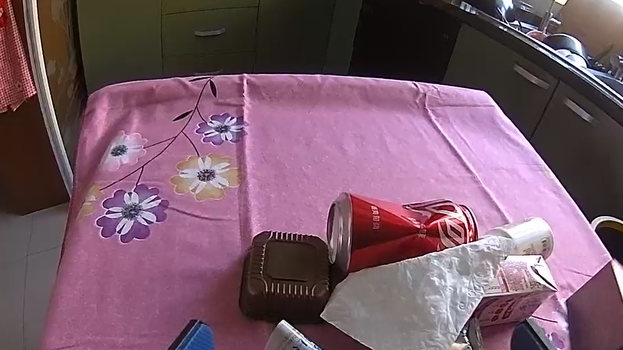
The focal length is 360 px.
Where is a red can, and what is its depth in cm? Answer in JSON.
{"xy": [400, 233], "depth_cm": 25.7}
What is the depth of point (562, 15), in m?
1.13
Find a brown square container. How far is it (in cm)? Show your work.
Location: (285, 277)
Edges: (242, 273), (330, 283)
Size in pixels = sqrt((330 - 242)^2 + (283 - 273)^2) = 89 px
True size ≈ 6.4 cm
Depth = focal length * true size / size in pixels = 360 * 6.4 / 89 = 25.9 cm
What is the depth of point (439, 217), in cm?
27.2
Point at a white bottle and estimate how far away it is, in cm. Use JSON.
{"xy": [527, 236], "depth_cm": 30.7}
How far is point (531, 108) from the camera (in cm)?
90.8
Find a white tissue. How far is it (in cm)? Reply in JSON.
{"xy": [418, 304], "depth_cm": 22.7}
